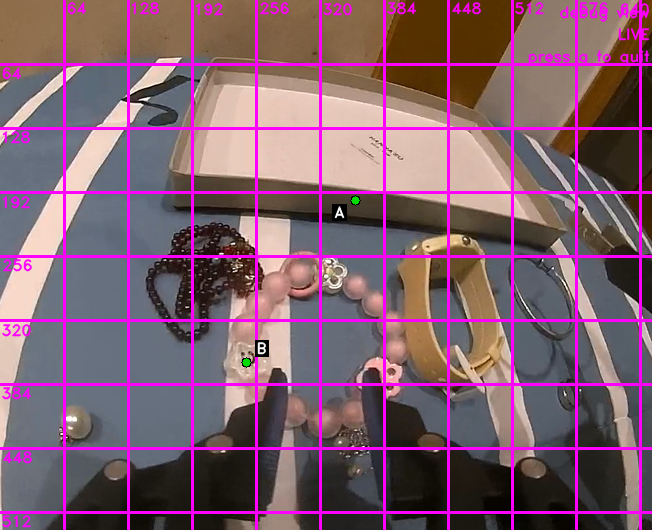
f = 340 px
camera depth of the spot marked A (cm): 19.4
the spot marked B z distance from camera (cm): 13.5
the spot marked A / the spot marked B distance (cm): 10.9
